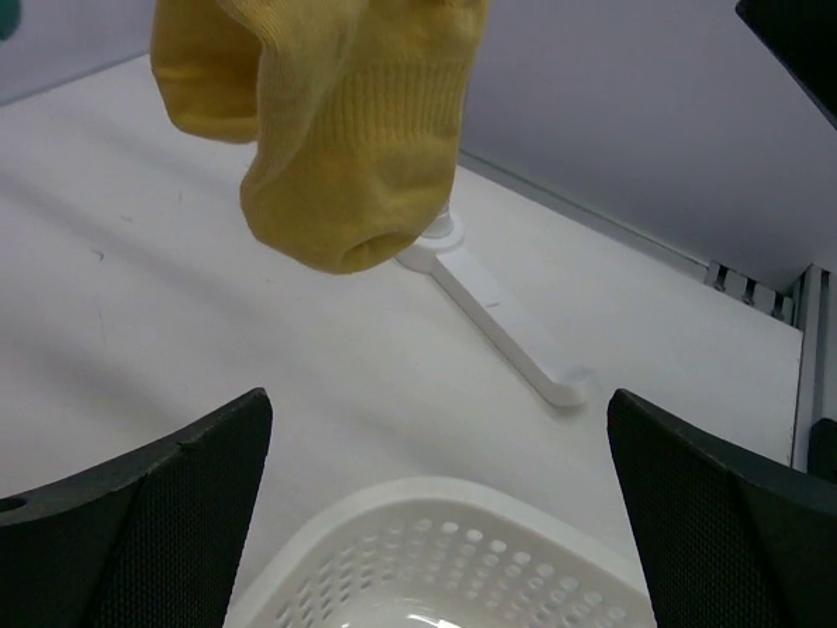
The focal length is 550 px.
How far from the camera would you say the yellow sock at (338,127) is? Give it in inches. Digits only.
5.8
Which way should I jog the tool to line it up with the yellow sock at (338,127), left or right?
left
